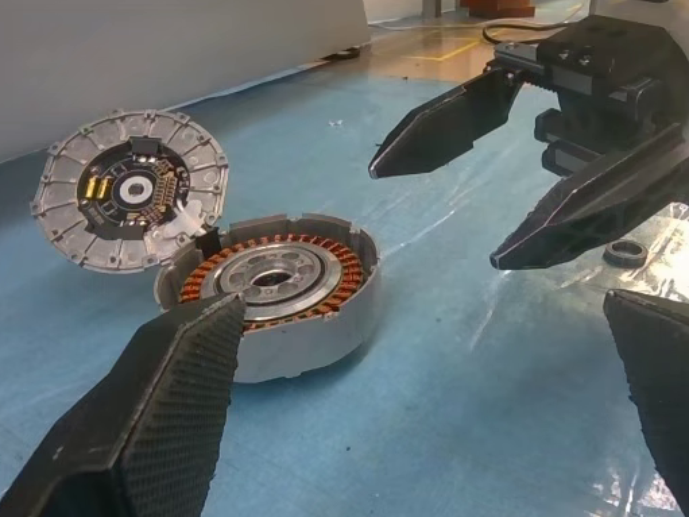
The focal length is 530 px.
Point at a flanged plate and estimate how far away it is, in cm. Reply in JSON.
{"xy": [132, 185], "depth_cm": 25.6}
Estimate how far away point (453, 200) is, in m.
0.340
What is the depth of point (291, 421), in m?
0.190
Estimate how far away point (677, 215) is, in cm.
30.5
